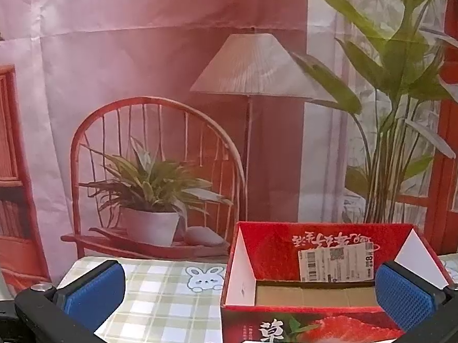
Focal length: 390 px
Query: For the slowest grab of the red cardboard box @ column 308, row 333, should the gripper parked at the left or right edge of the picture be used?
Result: Left.
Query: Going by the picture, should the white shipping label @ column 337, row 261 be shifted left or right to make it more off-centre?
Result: Right.
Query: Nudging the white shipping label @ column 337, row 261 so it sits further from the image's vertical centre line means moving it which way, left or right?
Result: Right.
